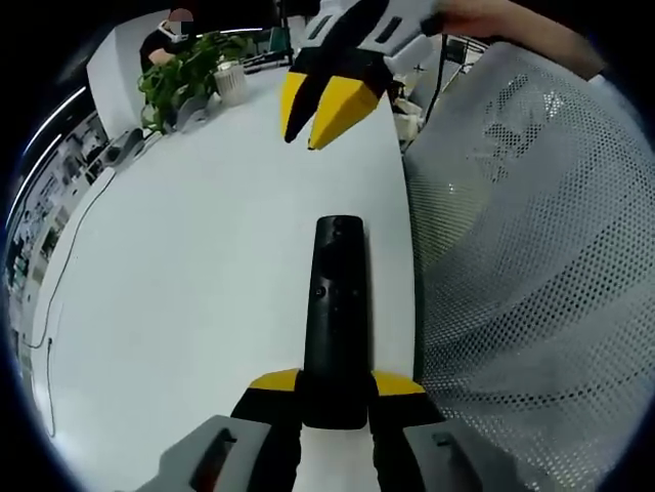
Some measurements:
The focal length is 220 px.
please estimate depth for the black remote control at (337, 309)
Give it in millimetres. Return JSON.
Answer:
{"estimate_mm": 127}
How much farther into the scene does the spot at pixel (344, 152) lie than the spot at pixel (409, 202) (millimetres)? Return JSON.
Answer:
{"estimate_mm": 33}
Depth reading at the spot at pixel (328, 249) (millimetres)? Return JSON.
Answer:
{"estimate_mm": 146}
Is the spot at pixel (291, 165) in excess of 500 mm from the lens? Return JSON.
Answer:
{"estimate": false}
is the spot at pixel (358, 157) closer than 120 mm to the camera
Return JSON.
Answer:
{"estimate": false}
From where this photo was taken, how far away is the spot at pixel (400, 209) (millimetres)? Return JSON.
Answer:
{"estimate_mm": 196}
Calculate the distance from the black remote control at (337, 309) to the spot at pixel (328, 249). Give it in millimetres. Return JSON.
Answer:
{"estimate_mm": 42}
